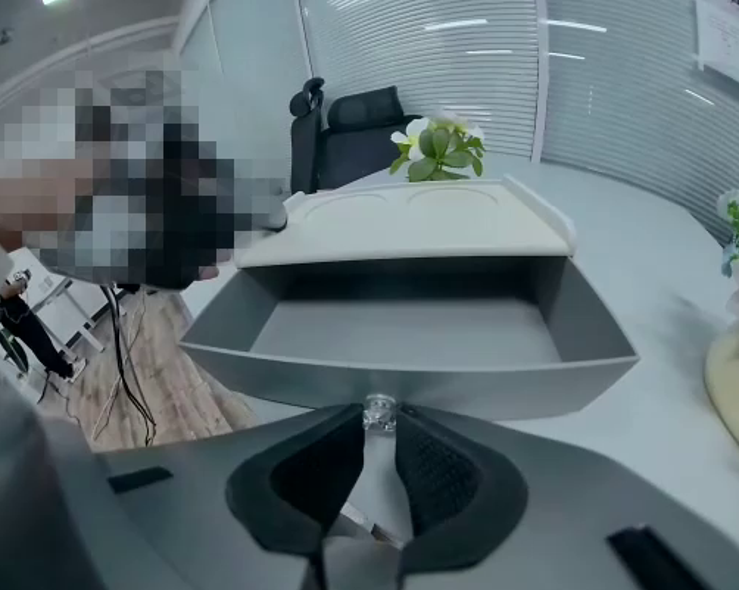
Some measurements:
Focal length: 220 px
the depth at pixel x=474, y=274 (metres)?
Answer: 0.195m
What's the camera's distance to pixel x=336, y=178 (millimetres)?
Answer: 954mm
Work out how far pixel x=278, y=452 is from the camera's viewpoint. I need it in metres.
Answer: 0.058m
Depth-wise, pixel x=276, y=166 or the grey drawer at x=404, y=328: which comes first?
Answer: The grey drawer at x=404, y=328
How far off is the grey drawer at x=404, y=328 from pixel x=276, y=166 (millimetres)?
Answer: 1931mm
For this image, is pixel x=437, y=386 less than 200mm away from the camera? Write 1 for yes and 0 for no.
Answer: 1
